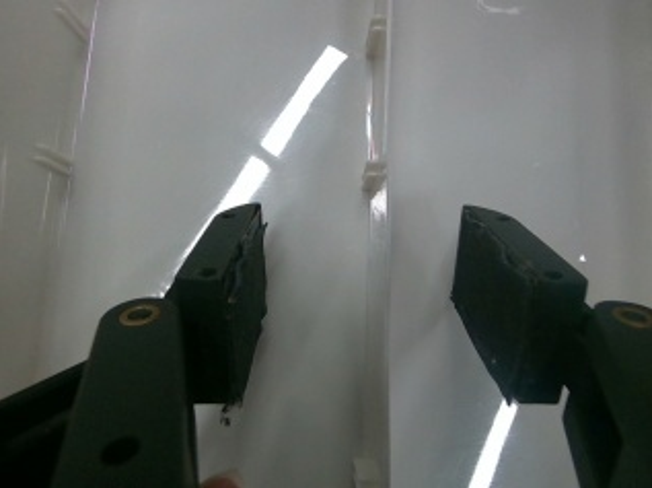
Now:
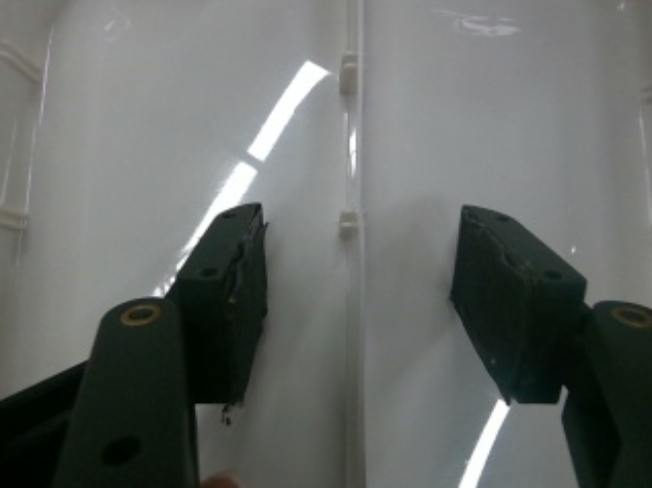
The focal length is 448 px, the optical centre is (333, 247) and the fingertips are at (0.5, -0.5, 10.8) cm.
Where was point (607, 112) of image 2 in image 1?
[621, 85]
